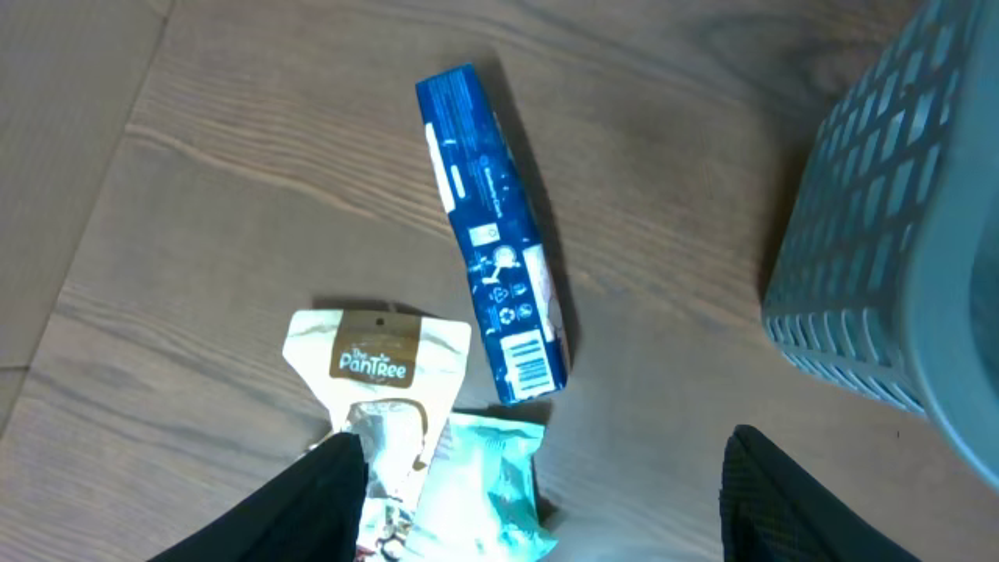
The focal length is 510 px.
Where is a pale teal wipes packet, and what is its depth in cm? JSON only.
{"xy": [476, 523], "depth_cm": 40.2}
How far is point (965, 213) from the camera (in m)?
0.162
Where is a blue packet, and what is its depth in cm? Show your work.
Position in the image: (519, 313)
Endpoints: (448, 71), (542, 394)
Apparent span = sqrt((542 - 448)**2 + (394 - 71)**2) = 336 px
Real span ~ 26.2 cm
Depth = focal length * real span / apparent span = 510 * 26.2 / 336 = 39.8 cm
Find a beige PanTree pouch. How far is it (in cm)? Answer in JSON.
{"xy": [380, 361], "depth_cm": 42.3}
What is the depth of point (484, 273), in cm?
39.1
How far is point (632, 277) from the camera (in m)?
0.446
